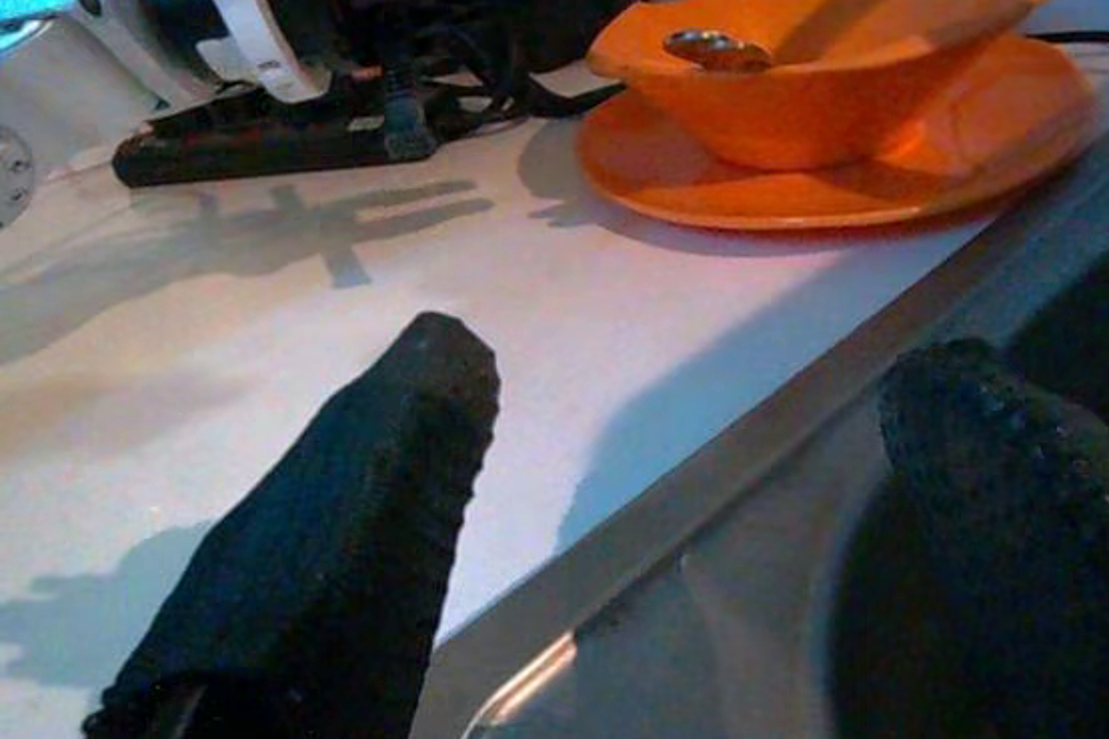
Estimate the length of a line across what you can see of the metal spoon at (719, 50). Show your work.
Actual size ~ 3.1 cm
Edge pixels: (665, 46), (766, 54)
Size in the image = sqrt((766 - 665)**2 + (54 - 46)**2) = 101 px
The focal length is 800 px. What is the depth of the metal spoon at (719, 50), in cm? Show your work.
Depth = focal length * actual size / size in the image = 800 * 3.1 / 101 = 24.6 cm
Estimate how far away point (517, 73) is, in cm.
48.2
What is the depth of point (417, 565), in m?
0.072
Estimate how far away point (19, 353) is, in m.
0.351
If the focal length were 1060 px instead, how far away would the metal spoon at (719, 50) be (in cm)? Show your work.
Depth = focal length * actual size / size in the image = 1060 * 3.1 / 101 = 32.5 cm
